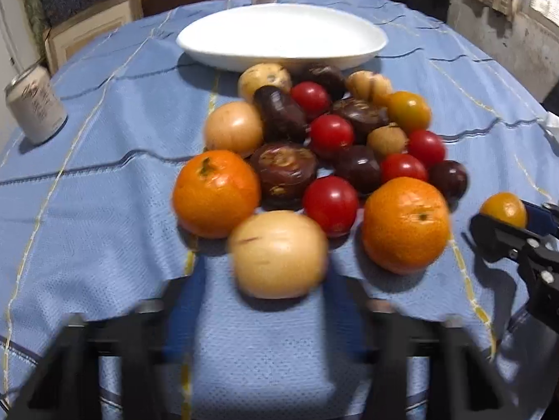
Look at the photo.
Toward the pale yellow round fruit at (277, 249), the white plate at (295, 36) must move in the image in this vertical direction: down.
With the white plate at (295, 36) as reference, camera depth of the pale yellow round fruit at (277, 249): closer.
